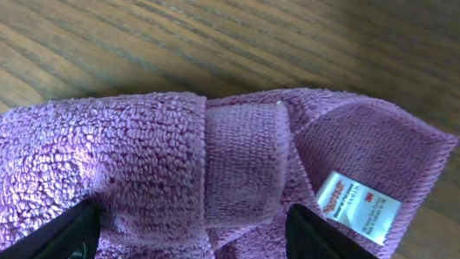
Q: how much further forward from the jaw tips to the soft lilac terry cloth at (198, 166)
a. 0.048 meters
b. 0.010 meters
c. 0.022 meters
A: b.
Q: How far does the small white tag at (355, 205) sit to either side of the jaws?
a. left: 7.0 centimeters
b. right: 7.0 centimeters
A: b.
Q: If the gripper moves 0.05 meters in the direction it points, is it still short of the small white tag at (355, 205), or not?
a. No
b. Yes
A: a.
